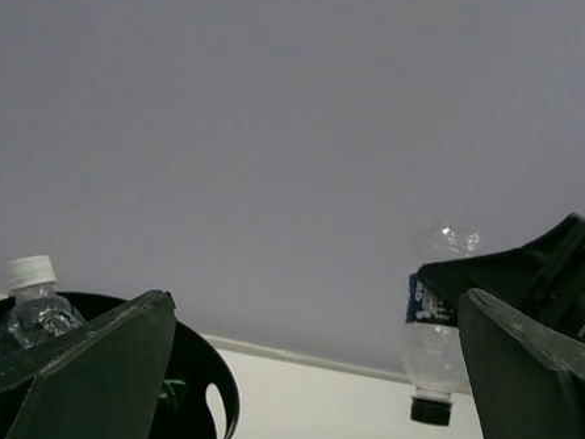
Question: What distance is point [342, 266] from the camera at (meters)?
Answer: Maybe 0.889m.

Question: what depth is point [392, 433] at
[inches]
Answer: Around 32.7in.

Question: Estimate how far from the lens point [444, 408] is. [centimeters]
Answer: Close to 36.6cm.

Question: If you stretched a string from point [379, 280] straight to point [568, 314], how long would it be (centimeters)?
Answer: Approximately 59.3cm.

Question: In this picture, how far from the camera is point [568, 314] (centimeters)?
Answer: 32.7cm.

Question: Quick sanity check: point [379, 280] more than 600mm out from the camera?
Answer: Yep

